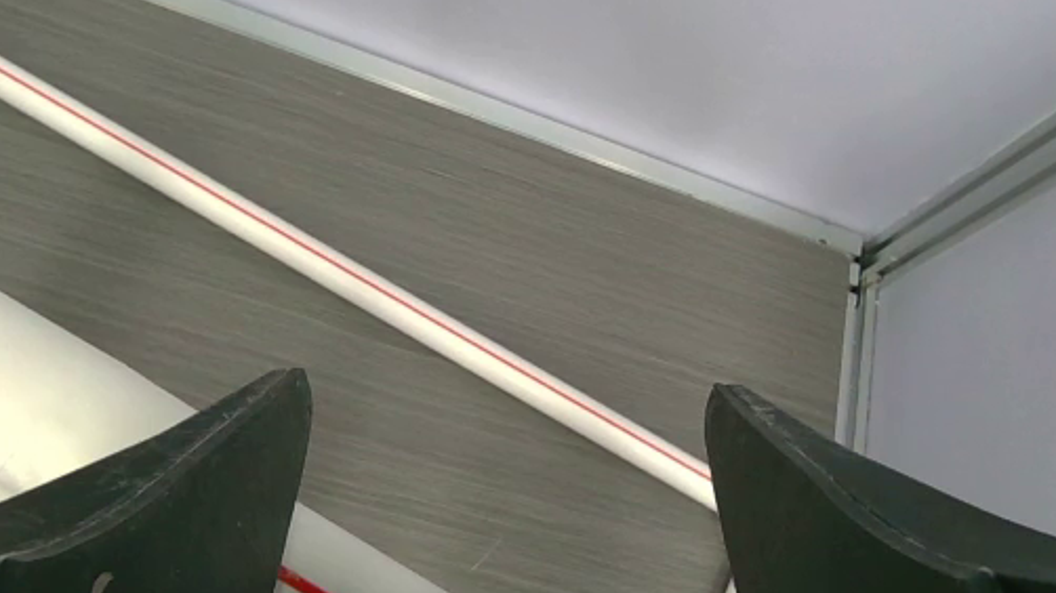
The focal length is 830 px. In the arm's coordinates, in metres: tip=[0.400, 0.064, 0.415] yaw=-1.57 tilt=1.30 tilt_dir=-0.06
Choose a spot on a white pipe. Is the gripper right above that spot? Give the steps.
White pipe: pixel (482, 364)
Where the gripper would land: (358, 584)
Offset right in the image ≈ 0.069 m
Offset up in the image ≈ 0.141 m
Image right, in the arm's axes = (cos(yaw), sin(yaw)) = (cos(-1.57), sin(-1.57)) = (0.001, -1.000)
Image up, in the arm's axes = (-sin(yaw), cos(yaw)) = (1.000, 0.001)
Move = offset right · image right + offset up · image up = 0.069 · (0.001, -1.000) + 0.141 · (1.000, 0.001) = (0.141, -0.069) m
Goal = tip + move = (0.400, 0.064) + (0.141, -0.069) = (0.541, -0.005) m
Length of the move = √(0.141² + (-0.069)²) = 0.157 m
Lined up (within 0.02 m)? 0.157 ≥ 0.02, so no
